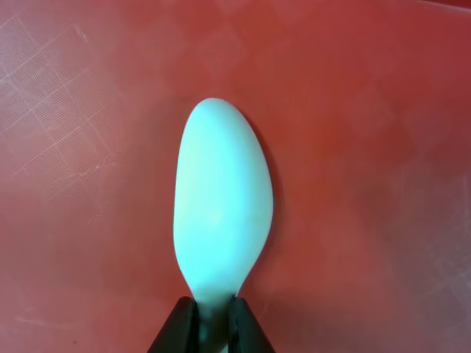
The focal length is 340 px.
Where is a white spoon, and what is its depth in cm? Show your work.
Location: (224, 189)
Edges: (174, 238), (266, 238)
Size in the image = 266 - 174 = 92 px
Actual size ~ 2.6 cm
Depth = focal length * actual size / size in the image = 340 * 2.6 / 92 = 9.6 cm
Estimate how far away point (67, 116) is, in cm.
10.2
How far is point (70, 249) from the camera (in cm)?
10.6
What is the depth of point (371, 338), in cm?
10.3
